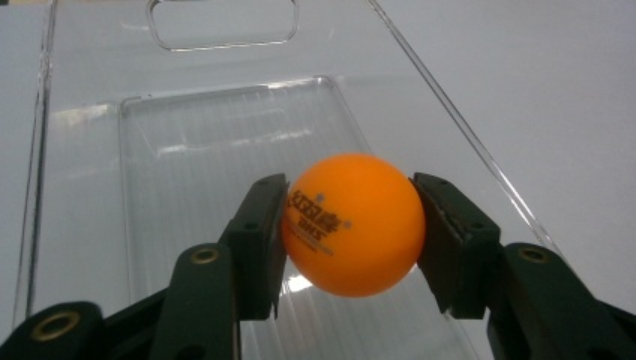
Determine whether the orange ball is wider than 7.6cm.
No
